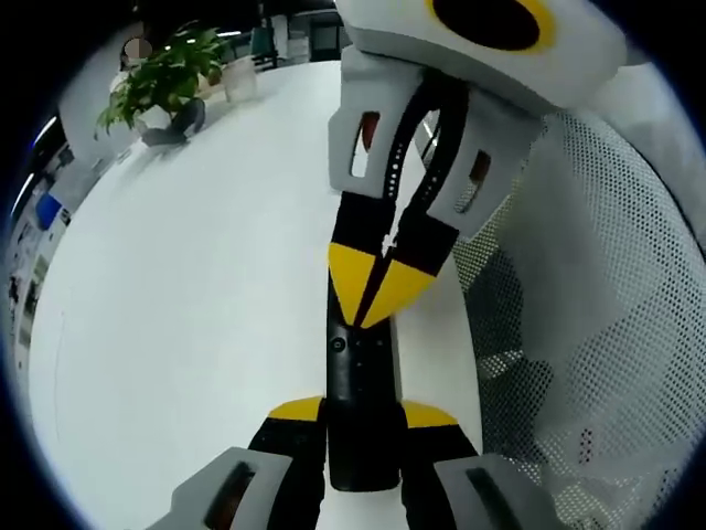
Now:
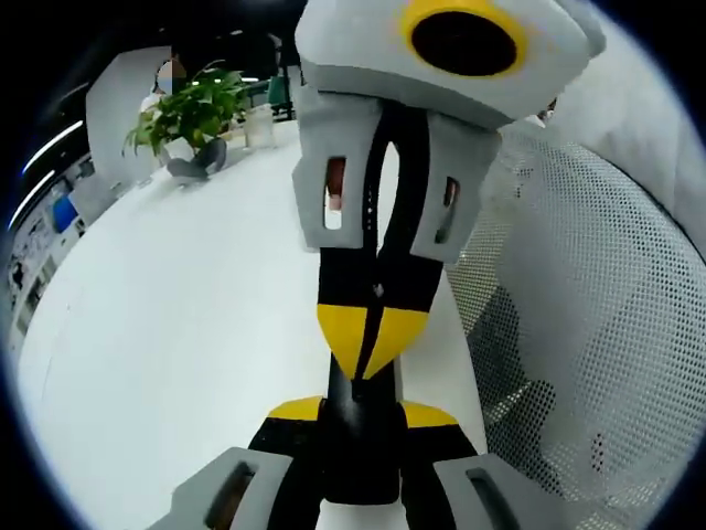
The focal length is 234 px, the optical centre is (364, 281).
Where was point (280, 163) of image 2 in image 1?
[265, 116]
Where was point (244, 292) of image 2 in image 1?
[235, 267]
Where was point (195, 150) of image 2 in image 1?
[172, 115]
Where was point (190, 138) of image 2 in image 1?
[165, 104]
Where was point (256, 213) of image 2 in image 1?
[241, 175]
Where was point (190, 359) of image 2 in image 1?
[189, 349]
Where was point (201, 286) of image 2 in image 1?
[190, 266]
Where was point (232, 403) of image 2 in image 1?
[237, 391]
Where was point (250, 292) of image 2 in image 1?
[241, 267]
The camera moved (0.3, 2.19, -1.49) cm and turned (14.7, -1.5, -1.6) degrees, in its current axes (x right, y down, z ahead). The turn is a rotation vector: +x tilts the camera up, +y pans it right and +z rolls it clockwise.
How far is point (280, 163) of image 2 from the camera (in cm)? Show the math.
Same point in image 1: (265, 116)
Lens distortion: too large to triangulate
Depth ≈ 43.7 cm
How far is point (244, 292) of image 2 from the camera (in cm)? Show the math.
Same point in image 1: (235, 267)
Lens distortion: too large to triangulate
Depth ≈ 19.5 cm
